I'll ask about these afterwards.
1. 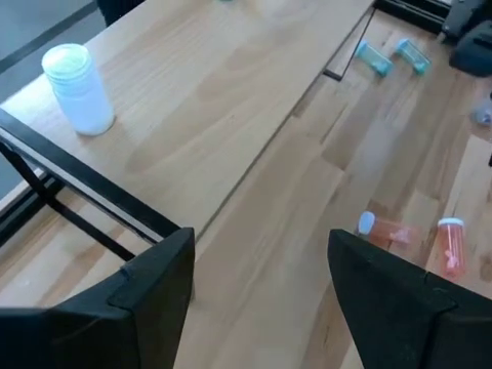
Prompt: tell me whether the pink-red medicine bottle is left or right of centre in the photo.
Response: right

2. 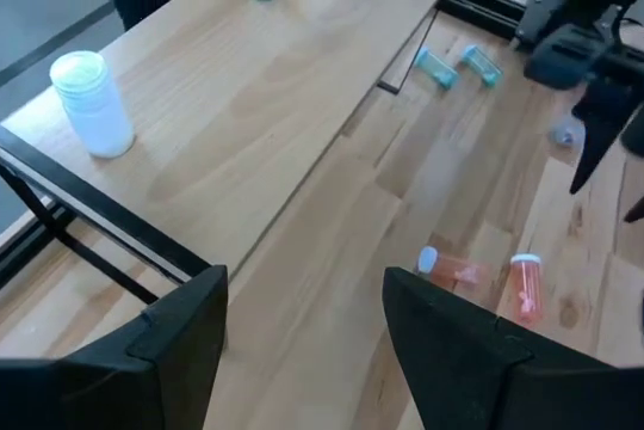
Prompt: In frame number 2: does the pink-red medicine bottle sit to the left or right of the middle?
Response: right

